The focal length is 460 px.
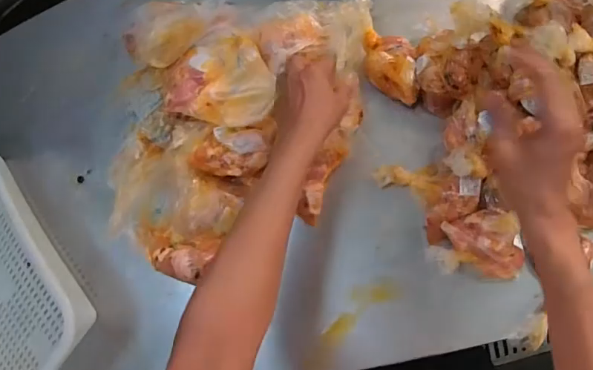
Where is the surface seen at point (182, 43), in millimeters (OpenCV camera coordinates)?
(-165, -202, 617)

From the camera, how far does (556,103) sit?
304mm

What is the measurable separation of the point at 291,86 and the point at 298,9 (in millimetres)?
171

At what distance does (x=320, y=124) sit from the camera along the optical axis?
1.541 feet

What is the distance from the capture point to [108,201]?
62.5 cm

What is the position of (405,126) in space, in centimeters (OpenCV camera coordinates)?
(13.9, -7.7, 57.5)

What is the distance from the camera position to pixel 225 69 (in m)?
0.59

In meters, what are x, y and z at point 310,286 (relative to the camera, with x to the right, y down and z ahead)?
(0.017, 0.130, 0.577)

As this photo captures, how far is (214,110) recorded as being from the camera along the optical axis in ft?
1.85

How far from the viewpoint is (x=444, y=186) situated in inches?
20.36

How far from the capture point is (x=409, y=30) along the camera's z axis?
0.60 m

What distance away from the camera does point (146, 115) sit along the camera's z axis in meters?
0.64

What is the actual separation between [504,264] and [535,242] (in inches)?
6.84

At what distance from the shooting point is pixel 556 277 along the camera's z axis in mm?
313
